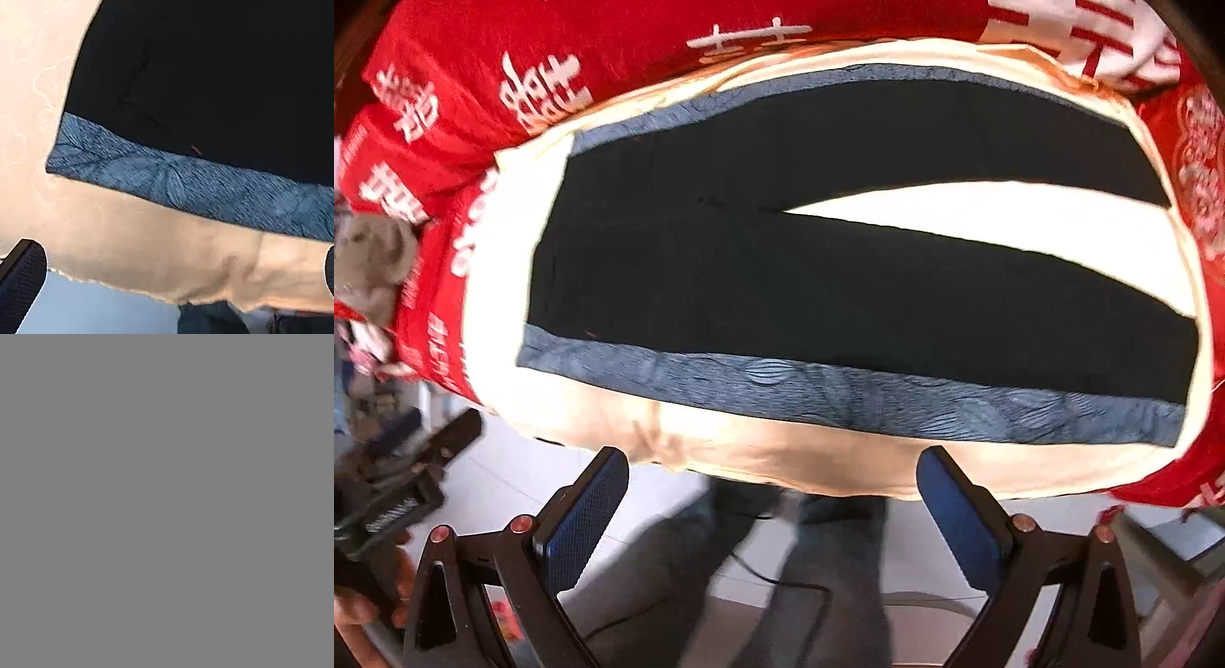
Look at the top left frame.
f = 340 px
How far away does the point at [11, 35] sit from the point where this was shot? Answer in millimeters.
It's roughly 383 millimeters from the lens.
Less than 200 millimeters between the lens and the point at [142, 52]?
no
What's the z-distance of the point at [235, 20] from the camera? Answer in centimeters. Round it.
It's roughly 33 centimeters from the lens.
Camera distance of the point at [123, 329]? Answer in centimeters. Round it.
Depth: 87 centimeters.
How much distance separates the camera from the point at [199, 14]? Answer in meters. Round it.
The camera is 0.34 meters from the point at [199, 14].
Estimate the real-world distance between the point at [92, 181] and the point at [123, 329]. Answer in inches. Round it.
My estimate is 28 inches.
